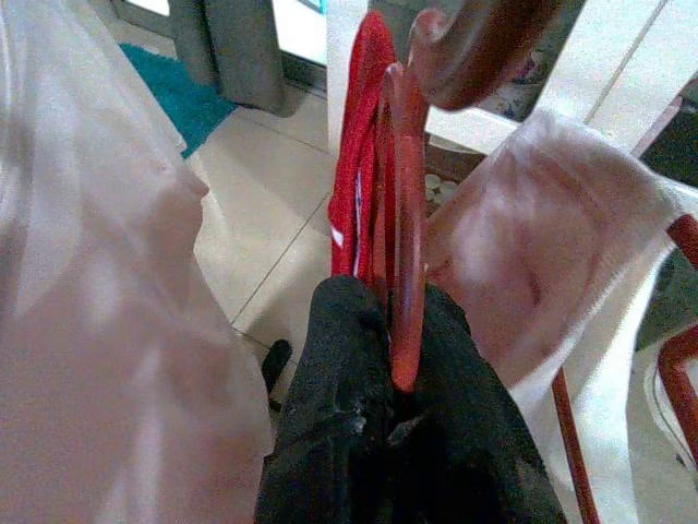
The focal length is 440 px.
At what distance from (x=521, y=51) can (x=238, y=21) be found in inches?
43.73

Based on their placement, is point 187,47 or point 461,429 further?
point 187,47

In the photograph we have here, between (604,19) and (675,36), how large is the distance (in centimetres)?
6.4

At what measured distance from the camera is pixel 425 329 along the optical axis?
7.2 centimetres

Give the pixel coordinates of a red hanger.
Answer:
[406, 219]

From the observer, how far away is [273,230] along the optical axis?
1054mm

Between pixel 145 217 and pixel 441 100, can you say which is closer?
pixel 441 100

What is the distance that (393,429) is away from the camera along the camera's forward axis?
0.209 feet

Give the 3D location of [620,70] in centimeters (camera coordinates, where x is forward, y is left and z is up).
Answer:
(46.5, -28.6, 20.0)

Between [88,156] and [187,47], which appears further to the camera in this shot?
[187,47]

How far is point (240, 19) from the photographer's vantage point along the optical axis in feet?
3.250

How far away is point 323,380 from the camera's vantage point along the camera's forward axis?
0.064m

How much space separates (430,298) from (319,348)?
0.90 inches

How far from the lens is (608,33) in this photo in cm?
44.2

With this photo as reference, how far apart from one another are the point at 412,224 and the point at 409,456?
3.3 cm

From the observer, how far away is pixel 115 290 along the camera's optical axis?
280 millimetres

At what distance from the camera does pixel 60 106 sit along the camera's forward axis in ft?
0.884

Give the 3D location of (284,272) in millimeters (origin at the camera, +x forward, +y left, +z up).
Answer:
(1016, 152, -31)
